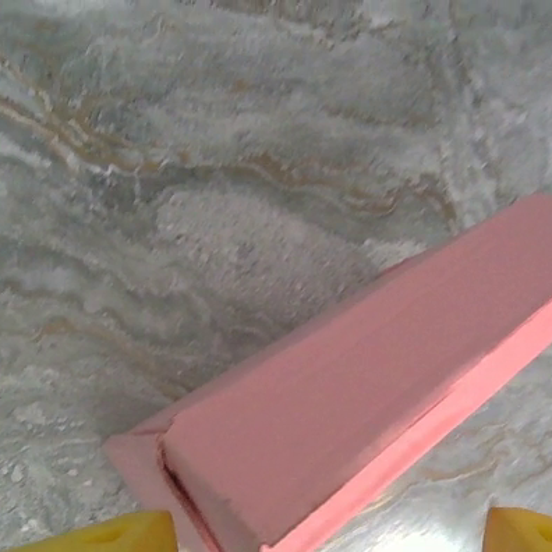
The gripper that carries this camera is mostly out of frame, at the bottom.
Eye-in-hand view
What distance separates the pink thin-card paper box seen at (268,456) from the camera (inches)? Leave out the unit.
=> 4
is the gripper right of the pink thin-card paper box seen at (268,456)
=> Yes.
